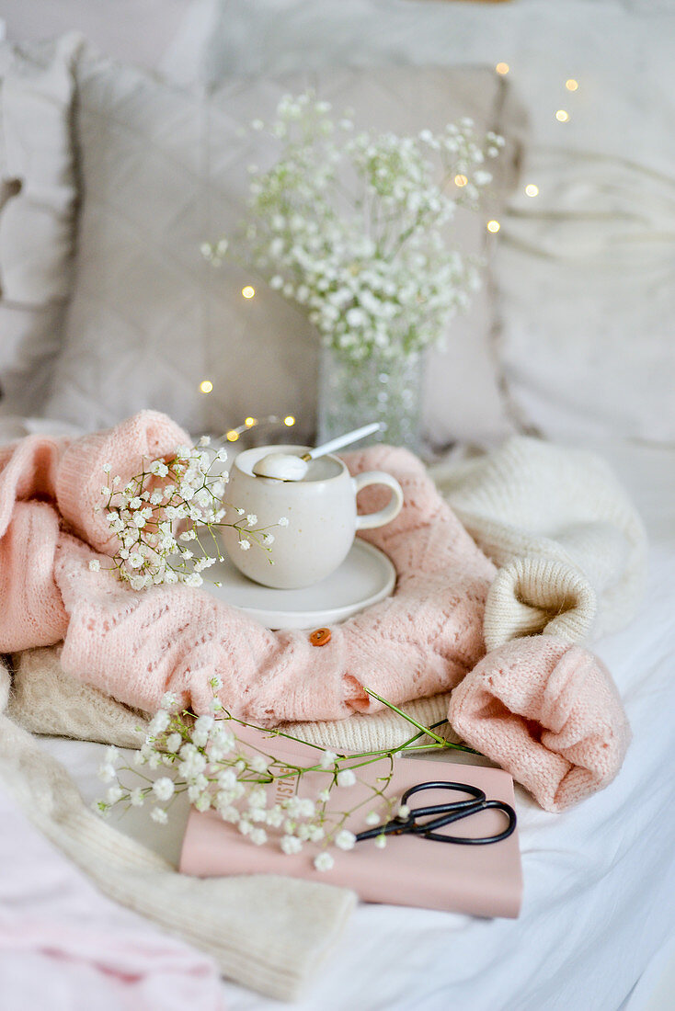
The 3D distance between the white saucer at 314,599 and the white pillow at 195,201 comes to 0.597 m.
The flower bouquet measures 0.263 m across.
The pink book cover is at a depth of 0.744 m.
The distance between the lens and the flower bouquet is 1.245 m.
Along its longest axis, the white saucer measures 0.144 m.
